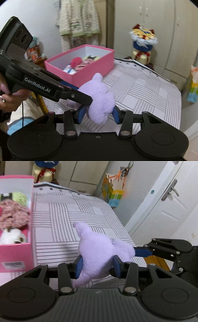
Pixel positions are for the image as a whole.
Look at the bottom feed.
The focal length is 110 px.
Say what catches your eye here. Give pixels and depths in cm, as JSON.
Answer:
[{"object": "bed", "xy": [61, 218], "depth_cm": 37.1}, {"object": "purple plush", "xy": [101, 250], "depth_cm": 15.3}]

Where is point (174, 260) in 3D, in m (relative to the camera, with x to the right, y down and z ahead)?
(0.126, 0.034, 0.151)

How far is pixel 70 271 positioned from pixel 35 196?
418 millimetres

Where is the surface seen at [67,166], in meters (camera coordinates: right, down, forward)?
(-0.299, -0.711, 0.841)

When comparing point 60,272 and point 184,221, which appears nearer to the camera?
point 60,272

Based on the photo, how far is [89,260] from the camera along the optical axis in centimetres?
15.0

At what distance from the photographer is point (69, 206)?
423 millimetres

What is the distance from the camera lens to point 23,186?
0.278 metres

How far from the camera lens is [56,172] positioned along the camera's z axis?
2.738 ft

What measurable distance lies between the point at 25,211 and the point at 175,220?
139.2 centimetres

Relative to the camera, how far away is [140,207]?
0.753 metres

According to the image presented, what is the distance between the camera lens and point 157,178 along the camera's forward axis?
0.575 metres

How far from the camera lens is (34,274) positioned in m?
0.080

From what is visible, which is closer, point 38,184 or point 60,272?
point 60,272

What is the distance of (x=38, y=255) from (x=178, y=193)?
0.986 m

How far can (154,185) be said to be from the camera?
61.4cm

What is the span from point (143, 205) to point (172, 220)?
0.575 metres
